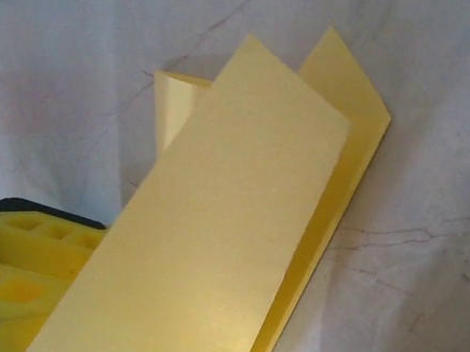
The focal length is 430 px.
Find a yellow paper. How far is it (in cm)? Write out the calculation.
Position in the image: (155, 325)
Edges: (126, 207), (269, 305)
Span in pixels = √((269 - 126)² + (305 - 207)²) = 173 px
Real span ≈ 3.5 cm
Distance = focal length × real span / span in pixels = 430 × 3.5 / 173 = 8.7 cm
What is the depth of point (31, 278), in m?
0.118
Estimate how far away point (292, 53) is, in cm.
8.3
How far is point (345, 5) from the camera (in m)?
0.072
